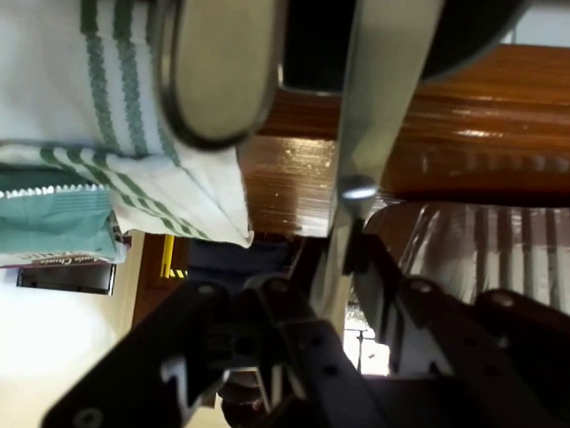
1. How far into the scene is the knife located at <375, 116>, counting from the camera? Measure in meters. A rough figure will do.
About 0.12 meters
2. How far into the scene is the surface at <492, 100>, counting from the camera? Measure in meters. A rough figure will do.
About 0.18 meters
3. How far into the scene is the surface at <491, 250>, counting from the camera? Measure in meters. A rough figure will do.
About 0.22 meters
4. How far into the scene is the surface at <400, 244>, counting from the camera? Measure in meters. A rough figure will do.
About 0.24 meters
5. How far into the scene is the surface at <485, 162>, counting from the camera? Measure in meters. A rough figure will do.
About 0.21 meters
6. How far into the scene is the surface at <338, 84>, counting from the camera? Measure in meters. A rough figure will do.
About 0.15 meters
